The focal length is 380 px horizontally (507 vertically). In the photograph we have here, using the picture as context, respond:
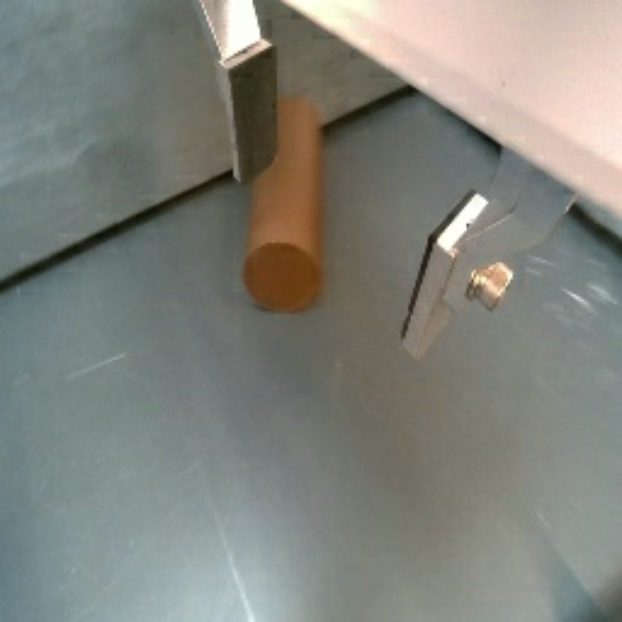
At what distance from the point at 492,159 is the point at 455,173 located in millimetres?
32

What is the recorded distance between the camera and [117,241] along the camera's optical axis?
0.239 m

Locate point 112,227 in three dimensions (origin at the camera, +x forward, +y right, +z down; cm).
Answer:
(24.6, -12.4, -4.2)

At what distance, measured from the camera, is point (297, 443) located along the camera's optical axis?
17.5cm

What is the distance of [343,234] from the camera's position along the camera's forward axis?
0.781 feet

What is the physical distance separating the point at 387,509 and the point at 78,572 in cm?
12.7

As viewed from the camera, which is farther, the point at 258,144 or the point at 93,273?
the point at 93,273

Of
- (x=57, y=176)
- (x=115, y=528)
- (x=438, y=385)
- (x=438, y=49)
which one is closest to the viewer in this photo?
(x=438, y=49)

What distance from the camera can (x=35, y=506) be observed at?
0.163 m

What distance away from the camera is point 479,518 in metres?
0.157

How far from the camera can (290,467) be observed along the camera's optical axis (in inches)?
6.66

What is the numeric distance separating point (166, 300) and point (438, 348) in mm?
150

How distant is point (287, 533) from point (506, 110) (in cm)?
13.8

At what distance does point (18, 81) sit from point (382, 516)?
0.256 metres

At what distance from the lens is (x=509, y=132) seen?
6.5 centimetres

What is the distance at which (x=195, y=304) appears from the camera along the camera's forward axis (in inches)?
8.41

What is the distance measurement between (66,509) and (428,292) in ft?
0.533

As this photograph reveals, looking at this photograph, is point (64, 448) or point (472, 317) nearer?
point (64, 448)

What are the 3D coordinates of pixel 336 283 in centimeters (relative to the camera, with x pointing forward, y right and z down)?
(22.0, 1.9, -1.3)

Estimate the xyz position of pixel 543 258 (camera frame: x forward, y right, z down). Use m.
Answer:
(0.225, 0.143, -0.025)

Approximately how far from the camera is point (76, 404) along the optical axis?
0.610ft

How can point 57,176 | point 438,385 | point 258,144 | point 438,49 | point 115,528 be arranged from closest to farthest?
1. point 438,49
2. point 258,144
3. point 115,528
4. point 438,385
5. point 57,176
